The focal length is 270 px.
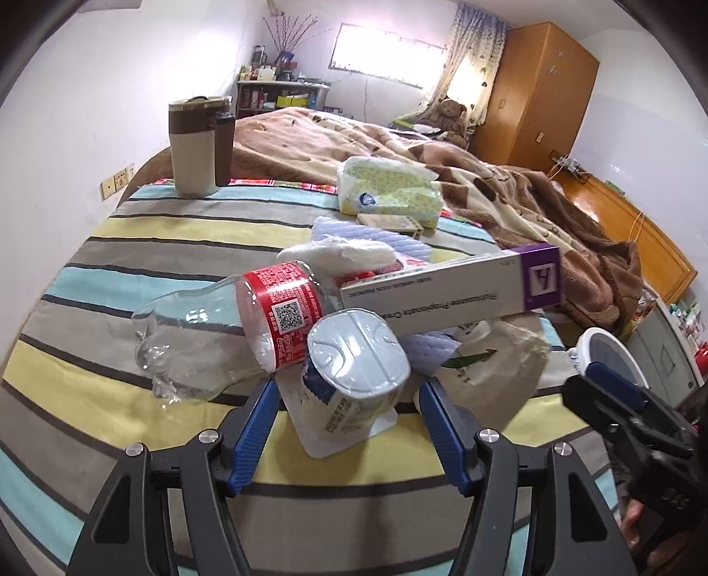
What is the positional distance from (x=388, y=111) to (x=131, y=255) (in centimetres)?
263.2

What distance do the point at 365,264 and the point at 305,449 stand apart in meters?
0.109

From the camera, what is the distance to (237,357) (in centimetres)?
16.4

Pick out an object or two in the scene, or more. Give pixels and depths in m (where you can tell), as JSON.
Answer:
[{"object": "striped cloth", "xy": [111, 284]}, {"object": "foil-lidded cup", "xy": [354, 355], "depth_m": 0.118}, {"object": "crumpled paper bag", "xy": [496, 368], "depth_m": 0.136}, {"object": "crushed clear cola bottle", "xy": [213, 328]}, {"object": "white tissue wad", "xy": [345, 255], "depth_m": 0.152}]

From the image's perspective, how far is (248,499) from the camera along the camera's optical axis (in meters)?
0.108

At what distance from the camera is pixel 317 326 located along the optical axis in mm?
124

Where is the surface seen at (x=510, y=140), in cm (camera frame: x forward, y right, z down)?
(148.1, 118.9, -127.2)

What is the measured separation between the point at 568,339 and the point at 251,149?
3.128 feet

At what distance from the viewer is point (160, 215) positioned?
0.256 m

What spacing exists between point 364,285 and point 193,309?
0.130 m

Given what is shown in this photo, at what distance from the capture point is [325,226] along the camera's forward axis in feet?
0.766

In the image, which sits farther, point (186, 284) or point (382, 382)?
point (186, 284)

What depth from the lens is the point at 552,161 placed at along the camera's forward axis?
139.8 cm

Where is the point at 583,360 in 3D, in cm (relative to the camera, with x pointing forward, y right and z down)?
(23.7, 28.2, 6.1)

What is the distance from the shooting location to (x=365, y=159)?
1.049 ft

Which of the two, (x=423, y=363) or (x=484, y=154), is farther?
(x=484, y=154)

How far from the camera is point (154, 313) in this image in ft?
0.550

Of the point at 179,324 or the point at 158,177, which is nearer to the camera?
the point at 179,324
